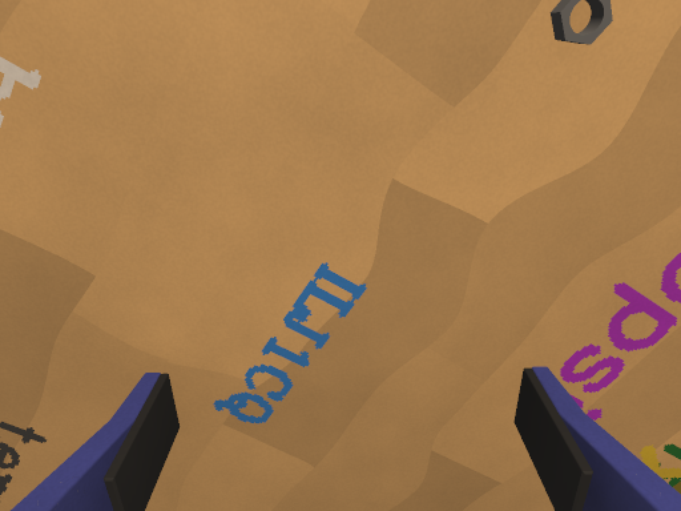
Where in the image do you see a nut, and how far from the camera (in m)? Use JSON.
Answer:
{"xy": [592, 27], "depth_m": 0.096}

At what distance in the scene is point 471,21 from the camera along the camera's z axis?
97mm

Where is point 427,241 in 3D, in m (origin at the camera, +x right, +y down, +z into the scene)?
(0.023, -0.004, 0.120)

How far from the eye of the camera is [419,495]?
0.164 m

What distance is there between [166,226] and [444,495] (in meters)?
0.131

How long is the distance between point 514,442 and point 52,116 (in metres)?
0.161

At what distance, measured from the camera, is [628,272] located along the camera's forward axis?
0.125 meters

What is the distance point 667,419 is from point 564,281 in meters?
0.069

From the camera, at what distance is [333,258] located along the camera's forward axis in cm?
12.1

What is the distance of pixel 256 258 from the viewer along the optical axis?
0.121 m

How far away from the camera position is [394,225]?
11.8cm

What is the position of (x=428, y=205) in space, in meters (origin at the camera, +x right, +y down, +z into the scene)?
(0.022, -0.012, 0.115)

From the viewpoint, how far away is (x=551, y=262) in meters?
0.123

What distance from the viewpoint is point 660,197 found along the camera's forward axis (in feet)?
0.380
